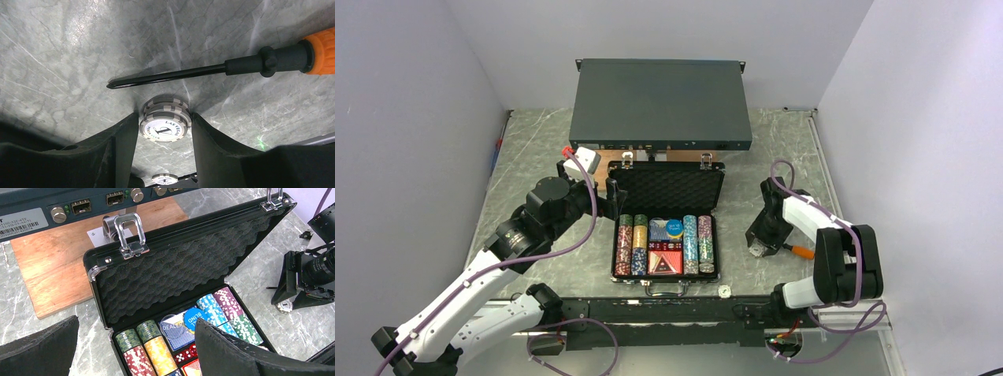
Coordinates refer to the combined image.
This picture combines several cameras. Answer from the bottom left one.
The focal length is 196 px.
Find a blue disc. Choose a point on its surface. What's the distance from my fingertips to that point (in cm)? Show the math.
Where the fingertips would meet: at (136, 320), depth ≈ 14.9 cm
Blue disc: at (192, 316), depth ≈ 40.1 cm
Ahead = object depth - fingertip depth = 40.1 - 14.9 = 25.2 cm
Right of the fingertips ≈ 10.4 cm
Down from the fingertips ≈ 2.2 cm
Straight-line distance = √(ahead² + right² + down²) = √(25.2² + 10.4² + 2.2²) = 27.4 cm
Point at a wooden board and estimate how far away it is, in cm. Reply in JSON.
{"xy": [57, 265], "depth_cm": 44.1}
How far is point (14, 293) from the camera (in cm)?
41.5
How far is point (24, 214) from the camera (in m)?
0.144
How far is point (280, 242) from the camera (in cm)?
56.4
